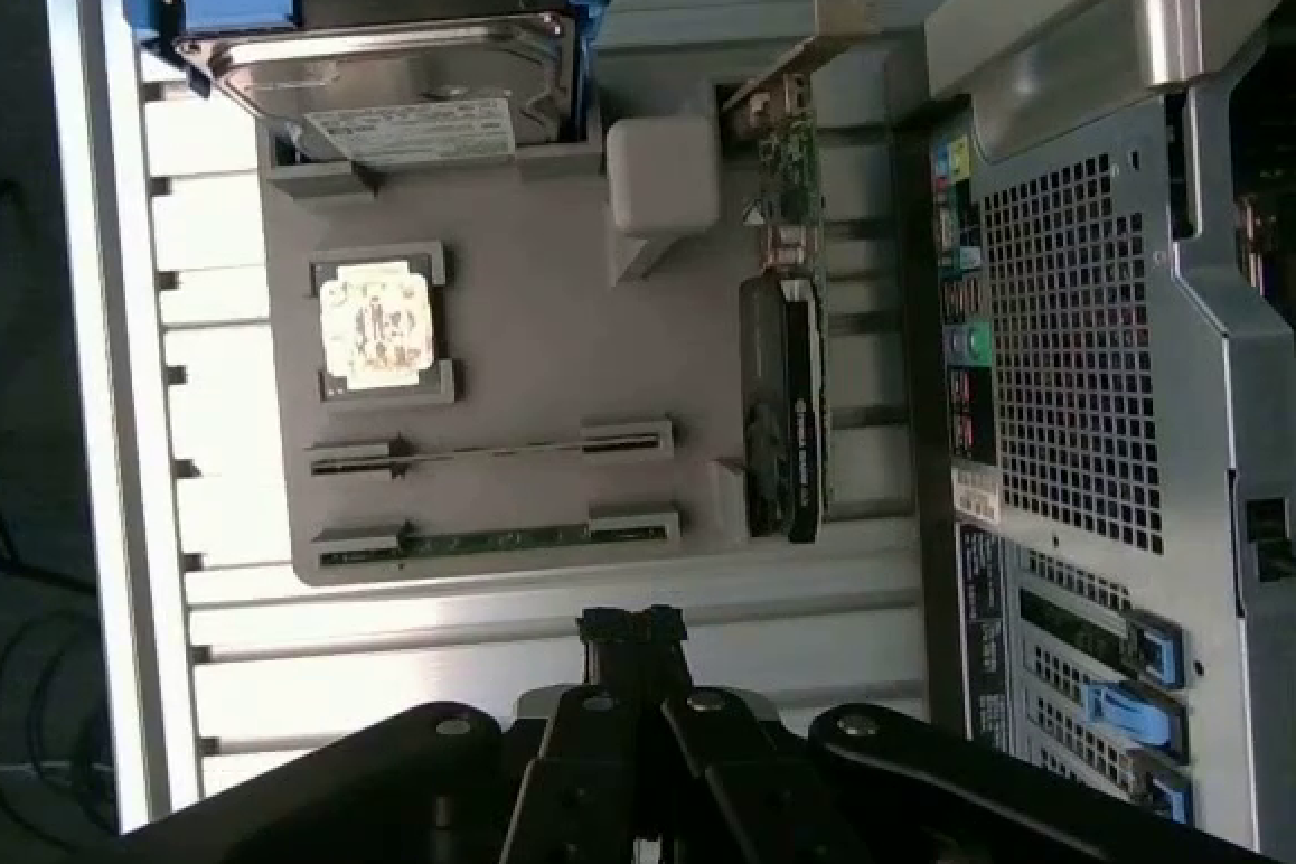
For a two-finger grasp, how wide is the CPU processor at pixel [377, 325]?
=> Close to 4.0 cm.
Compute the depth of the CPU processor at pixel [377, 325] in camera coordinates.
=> Maybe 33.1 cm.
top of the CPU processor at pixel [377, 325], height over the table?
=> Its top is 2.0 cm up.
